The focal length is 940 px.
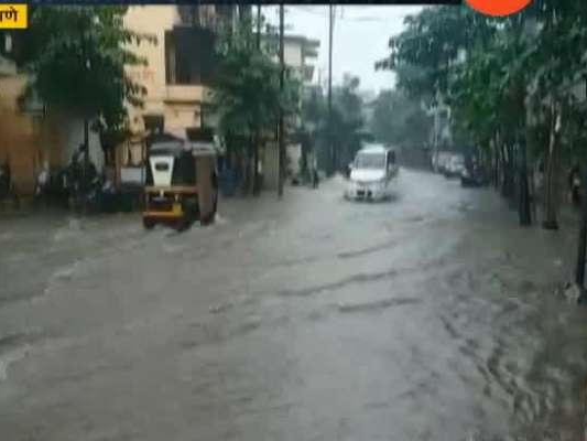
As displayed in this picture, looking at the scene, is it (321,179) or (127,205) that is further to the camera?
(321,179)

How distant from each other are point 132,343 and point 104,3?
3.22 meters

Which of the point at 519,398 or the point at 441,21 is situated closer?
the point at 519,398

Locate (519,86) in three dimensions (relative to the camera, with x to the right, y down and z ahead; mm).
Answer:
(4278, -2536, 17857)

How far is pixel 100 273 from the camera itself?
13571 millimetres

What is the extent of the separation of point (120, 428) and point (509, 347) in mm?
4223

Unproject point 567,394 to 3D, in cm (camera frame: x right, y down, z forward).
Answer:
(204, 129, 700)

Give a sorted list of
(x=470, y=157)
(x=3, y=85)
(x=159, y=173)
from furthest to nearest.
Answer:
(x=470, y=157), (x=3, y=85), (x=159, y=173)

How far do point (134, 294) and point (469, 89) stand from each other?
466 inches

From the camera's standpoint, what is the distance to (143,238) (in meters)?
18.6

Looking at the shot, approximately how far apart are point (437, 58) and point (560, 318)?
59.1 ft

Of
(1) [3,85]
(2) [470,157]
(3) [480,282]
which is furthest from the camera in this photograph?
(2) [470,157]

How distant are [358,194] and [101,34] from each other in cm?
1304

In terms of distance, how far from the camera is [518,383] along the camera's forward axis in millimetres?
7430

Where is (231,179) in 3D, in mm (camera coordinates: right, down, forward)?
(-2230, -1493, 33873)

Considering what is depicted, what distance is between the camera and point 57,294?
1156 cm

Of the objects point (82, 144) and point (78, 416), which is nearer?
point (78, 416)

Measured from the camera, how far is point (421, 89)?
29.1 meters

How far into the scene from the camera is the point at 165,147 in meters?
20.4

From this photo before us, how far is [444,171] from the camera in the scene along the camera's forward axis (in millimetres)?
56757

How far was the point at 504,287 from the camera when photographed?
12.7 metres

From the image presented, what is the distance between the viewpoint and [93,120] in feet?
81.7

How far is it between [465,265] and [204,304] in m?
5.67
